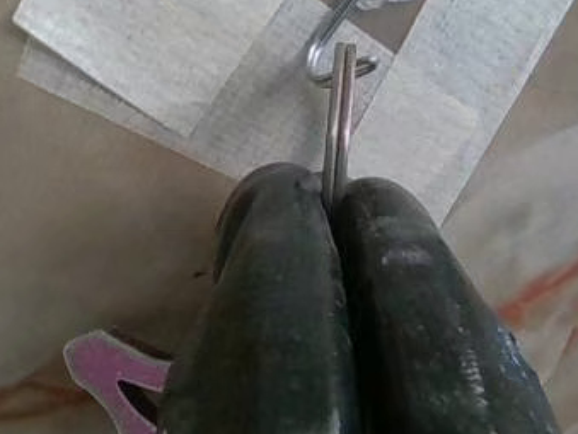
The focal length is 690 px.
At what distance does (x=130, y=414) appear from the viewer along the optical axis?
119 millimetres

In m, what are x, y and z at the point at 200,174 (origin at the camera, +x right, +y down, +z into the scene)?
(-0.015, -0.007, 0.113)

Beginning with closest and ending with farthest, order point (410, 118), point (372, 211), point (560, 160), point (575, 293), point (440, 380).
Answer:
point (440, 380), point (372, 211), point (410, 118), point (560, 160), point (575, 293)

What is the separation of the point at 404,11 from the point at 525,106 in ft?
0.13

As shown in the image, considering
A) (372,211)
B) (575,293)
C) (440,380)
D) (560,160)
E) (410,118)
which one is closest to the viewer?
(440,380)

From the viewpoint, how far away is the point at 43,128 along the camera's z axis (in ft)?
0.32

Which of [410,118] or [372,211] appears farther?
[410,118]

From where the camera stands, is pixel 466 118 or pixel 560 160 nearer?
pixel 466 118

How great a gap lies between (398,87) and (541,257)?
7.5 cm

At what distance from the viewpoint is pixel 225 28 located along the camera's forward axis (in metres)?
0.10

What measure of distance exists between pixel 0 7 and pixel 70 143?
2.2cm

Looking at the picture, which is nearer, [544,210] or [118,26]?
[118,26]

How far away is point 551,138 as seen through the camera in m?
0.15

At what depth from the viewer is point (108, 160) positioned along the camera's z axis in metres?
0.10

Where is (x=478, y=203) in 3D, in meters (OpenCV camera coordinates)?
(0.041, -0.003, 0.150)

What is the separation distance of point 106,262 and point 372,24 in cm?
5.9

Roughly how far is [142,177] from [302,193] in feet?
0.09

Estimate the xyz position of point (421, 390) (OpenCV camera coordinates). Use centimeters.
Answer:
(1.1, 1.5, 5.9)

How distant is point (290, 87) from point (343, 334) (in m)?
0.06

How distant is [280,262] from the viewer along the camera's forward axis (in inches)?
2.79

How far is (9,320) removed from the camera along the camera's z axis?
0.11m

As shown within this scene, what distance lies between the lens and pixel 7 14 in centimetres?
8.6

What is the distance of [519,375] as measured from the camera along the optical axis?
0.06 m
